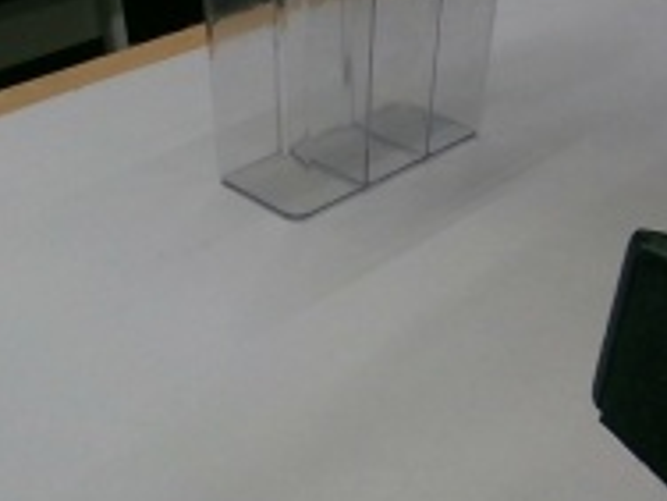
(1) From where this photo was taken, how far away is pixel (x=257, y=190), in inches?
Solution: It's 14.4 in away.
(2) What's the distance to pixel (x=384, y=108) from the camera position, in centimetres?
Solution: About 36.0 cm.
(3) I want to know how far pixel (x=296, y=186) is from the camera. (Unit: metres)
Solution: Pixel (x=296, y=186) sits about 0.356 m away.
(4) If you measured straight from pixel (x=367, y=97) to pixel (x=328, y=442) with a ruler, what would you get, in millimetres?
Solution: Just about 164 mm.
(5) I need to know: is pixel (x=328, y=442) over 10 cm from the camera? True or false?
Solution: True.
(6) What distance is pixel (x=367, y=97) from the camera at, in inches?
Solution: Pixel (x=367, y=97) sits about 13.6 in away.
